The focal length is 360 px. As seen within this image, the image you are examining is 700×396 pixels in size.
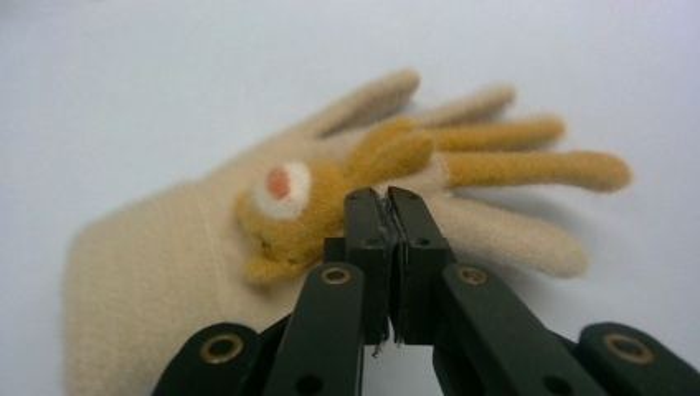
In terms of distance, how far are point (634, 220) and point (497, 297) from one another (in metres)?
0.133

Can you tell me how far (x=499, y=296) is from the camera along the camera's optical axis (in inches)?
2.58

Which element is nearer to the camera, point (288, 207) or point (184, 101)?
point (288, 207)

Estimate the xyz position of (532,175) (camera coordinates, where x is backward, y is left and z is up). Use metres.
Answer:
(-0.134, -0.069, 0.008)

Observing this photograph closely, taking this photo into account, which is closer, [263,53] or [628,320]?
[628,320]

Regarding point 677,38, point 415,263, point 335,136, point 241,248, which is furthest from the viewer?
point 677,38

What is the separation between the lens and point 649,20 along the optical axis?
21.4cm

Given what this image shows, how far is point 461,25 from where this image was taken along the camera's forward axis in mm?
217

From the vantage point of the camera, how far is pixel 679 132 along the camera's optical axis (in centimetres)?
17.6

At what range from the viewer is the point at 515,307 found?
0.203 ft

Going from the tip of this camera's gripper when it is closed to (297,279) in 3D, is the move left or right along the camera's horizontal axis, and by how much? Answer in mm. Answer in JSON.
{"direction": "left", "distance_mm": 27}

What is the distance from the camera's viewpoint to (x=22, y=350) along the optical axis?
0.136 meters

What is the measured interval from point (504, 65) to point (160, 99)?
0.627ft

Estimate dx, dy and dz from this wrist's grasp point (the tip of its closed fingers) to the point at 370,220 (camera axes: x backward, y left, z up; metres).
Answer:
(0.022, 0.004, 0.001)

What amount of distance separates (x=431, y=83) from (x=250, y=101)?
3.88 inches

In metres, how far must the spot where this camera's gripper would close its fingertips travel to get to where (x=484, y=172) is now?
0.048

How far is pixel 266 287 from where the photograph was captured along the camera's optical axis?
12.7 centimetres

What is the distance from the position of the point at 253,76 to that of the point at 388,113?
3.14 inches

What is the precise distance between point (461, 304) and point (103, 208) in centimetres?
16.8

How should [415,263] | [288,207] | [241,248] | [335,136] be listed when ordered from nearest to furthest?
[415,263] → [288,207] → [241,248] → [335,136]

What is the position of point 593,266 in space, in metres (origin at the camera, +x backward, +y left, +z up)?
(-0.146, -0.100, -0.028)

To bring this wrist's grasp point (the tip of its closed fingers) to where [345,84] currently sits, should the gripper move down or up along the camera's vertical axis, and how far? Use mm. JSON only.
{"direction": "up", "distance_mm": 68}

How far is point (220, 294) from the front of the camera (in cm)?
12.6

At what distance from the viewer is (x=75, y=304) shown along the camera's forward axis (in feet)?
0.429

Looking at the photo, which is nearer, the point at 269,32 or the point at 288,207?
the point at 288,207

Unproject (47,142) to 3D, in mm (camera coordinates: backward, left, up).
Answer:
(-185, 157, 29)

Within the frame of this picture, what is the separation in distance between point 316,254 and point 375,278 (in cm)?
4.5
